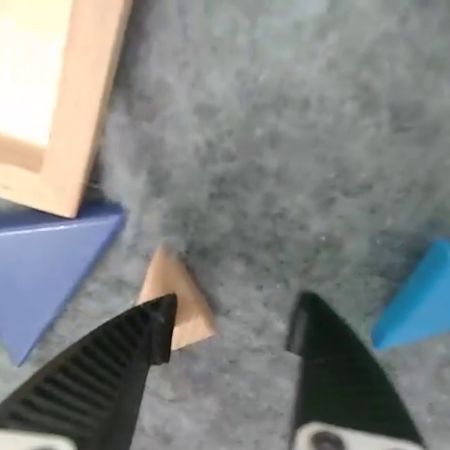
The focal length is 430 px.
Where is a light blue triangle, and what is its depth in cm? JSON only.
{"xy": [447, 295], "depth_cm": 10.5}
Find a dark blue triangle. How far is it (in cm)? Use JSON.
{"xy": [28, 259], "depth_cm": 11.2}
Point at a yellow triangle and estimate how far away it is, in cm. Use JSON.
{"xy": [167, 276], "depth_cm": 11.8}
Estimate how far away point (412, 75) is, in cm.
8.8
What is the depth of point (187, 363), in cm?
13.6
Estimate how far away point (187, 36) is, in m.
0.087
